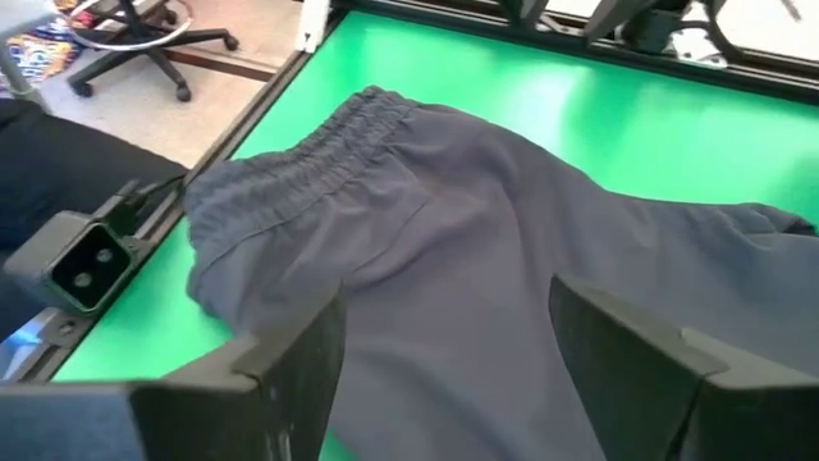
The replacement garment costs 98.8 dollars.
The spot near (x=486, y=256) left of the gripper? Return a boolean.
false
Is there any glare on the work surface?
Yes, a pale, bright patch of reflected light shows on the surface near the top right.
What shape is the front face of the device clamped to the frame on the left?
It is roughly rectangular with rounded corners.
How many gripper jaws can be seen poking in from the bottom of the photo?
Two gripper jaws are visible.
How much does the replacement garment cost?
It costs 98.8 dollars.
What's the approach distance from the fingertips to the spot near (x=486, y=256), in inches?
6
